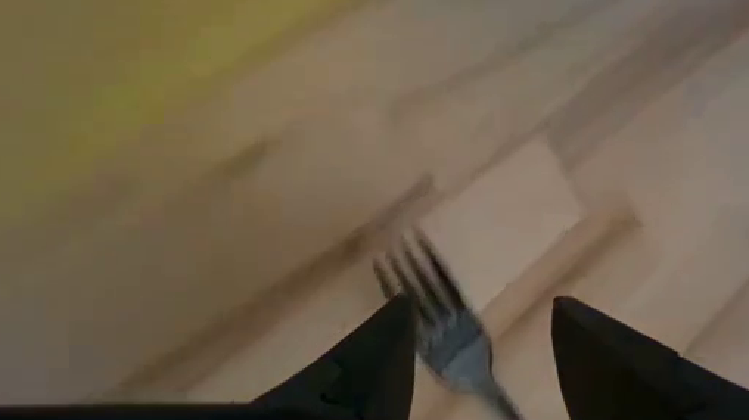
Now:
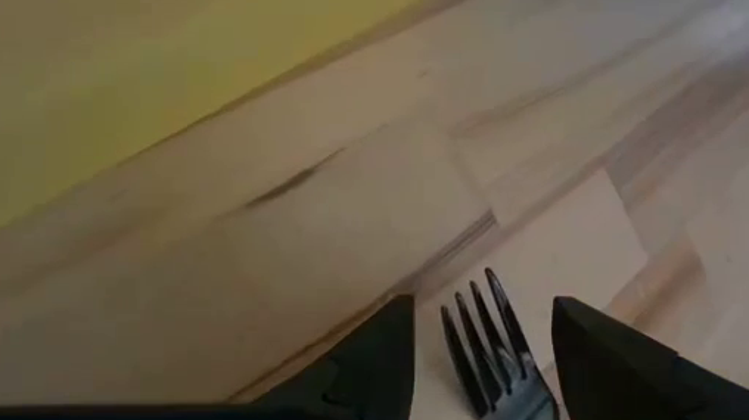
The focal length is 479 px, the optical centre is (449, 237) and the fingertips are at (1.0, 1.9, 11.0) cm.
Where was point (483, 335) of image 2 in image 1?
[416, 282]
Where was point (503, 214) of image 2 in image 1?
[440, 180]
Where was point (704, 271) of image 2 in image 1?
[641, 227]
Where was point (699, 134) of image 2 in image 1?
[647, 94]
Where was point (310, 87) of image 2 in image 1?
[260, 76]
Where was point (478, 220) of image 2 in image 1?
[415, 185]
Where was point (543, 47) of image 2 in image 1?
[485, 21]
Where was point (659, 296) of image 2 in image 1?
[592, 249]
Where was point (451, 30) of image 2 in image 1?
[393, 12]
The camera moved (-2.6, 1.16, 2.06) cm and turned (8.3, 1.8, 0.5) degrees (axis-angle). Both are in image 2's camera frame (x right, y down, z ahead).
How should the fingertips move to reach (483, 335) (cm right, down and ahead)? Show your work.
Same point in image 1: (416, 282)
Lens distortion: small
Without the rotation = (416, 282) rotated by (-8.3, -1.8, -0.5) degrees = (401, 354)
Disparity in x = 401 − 483 = -82 px
Pixels from centre = 401 − 449 = -48 px
Depth = (focal length × move right − pixels from centre × move ahead) ÷ disparity = (479 × (-2.6) − (-48) × 2.06) ÷ (-82) = (-1245.4 − (-98.88)) ÷ (-82) = -1146.52 ÷ (-82) = 14.0 cm
Right of the camera = (x − centre x) × depth ÷ focal length = (483 − 449) × 14.0 ÷ 479 = 1.0 cm
Down from the camera = (y − centre y) × depth ÷ focal length = (335 − 237) × 14.0 ÷ 479 = 2.9 cm
From the fingertips = (right, down, depth) − fingertips = (1.0, 2.9, 14.0) − (1.0, 1.9, 11.0) = (0.0, 1.0, 3.0) cm
If I closed now, would that point be between the fingertips? no
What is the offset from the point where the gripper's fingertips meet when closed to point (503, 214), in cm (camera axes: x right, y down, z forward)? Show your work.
Same point in image 1: (440, 180)
Lens distortion: small
Without the rotation = (440, 180) rotated by (-8.3, -1.8, -0.5) degrees = (425, 250)
Disparity in x = 425 − 503 = -78 px
Pixels from centre = 425 − 449 = -24 px
Depth = (focal length × move right − pixels from centre × move ahead) ÷ disparity = (479 × (-2.6) − (-24) × 2.06) ÷ (-78) = (-1245.4 − (-49.44)) ÷ (-78) = -1195.96 ÷ (-78) = 15.3 cm
Right of the camera = (x − centre x) × depth ÷ focal length = (503 − 449) × 15.3 ÷ 479 = 1.7 cm
Down from the camera = (y − centre y) × depth ÷ focal length = (214 − 237) × 15.3 ÷ 479 = -0.7 cm
From the fingertips = (right, down, depth) − fingertips = (1.7, -0.7, 15.3) − (1.0, 1.9, 11.0) = (0.7, -2.6, 4.3) cm
If I closed now, would that point be between the fingertips? no
